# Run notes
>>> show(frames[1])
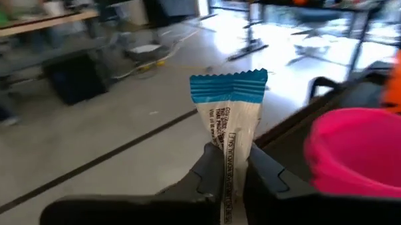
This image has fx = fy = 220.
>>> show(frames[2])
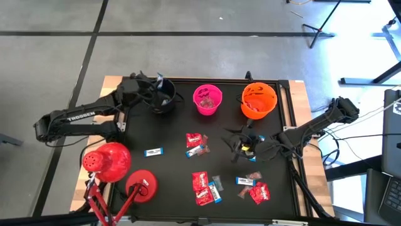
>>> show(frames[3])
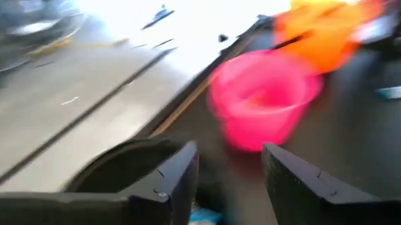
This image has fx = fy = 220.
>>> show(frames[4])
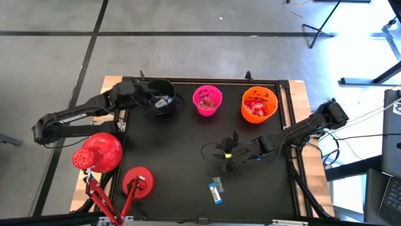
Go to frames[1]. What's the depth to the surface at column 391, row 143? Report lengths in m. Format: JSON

{"answer_m": 0.31}

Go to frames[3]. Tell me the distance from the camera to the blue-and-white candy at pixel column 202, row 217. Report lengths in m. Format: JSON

{"answer_m": 0.29}

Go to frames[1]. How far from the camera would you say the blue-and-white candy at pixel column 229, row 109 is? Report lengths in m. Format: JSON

{"answer_m": 0.09}

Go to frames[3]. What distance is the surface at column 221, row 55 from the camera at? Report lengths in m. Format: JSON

{"answer_m": 0.57}

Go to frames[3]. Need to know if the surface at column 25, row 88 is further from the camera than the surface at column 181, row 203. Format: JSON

{"answer": true}

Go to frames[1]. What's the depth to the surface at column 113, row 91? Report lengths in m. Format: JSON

{"answer_m": 2.63}

